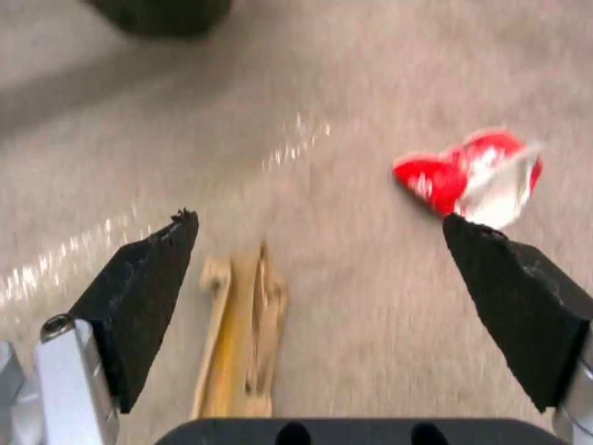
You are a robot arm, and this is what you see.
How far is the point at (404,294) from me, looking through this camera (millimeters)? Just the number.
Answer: 280
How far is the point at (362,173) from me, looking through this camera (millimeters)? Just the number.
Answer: 334
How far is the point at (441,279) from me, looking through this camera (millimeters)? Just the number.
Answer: 289
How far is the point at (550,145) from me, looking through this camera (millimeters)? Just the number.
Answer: 375
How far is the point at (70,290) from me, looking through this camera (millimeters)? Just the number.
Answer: 257
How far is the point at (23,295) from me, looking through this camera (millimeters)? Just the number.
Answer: 253
